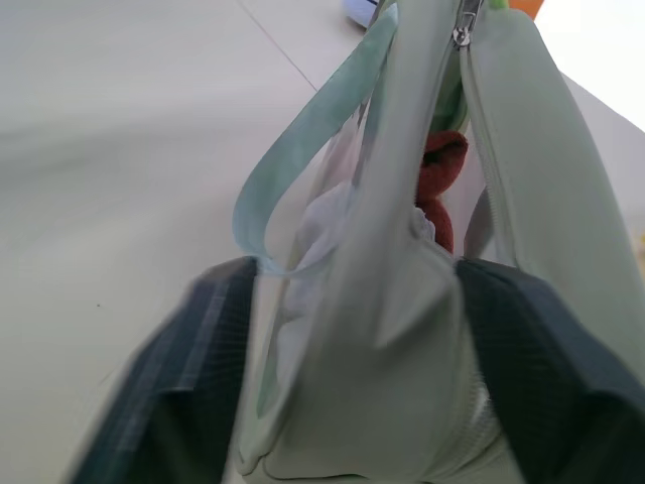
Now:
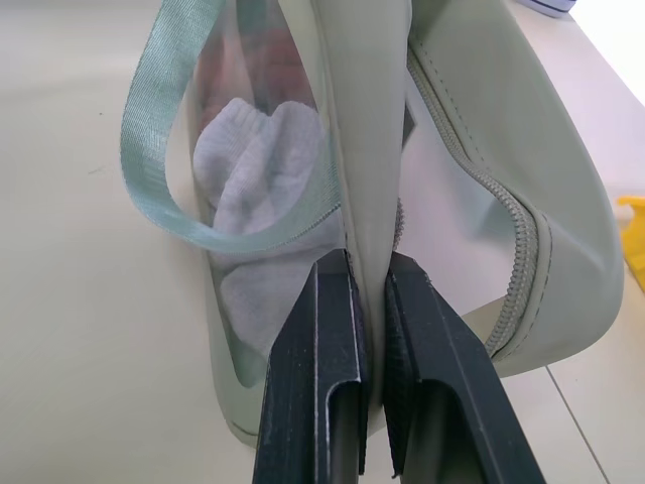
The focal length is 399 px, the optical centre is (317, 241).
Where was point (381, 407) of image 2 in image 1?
on the gripper
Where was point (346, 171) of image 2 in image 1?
moved
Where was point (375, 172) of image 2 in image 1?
moved
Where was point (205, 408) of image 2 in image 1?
out of view
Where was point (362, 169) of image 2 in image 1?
moved
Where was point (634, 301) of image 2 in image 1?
out of view
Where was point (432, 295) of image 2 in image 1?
on the gripper
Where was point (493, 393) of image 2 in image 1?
on the gripper
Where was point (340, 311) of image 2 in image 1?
on the gripper
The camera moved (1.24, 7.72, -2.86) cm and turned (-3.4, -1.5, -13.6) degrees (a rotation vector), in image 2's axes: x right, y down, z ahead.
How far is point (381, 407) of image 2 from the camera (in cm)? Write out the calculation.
Match in image 1: it moves with the camera, so can't triangulate
Estimated depth ≈ 7.1 cm
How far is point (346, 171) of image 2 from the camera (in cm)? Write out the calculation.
Match in image 1: it moved, so can't triangulate
Estimated depth ≈ 7.8 cm
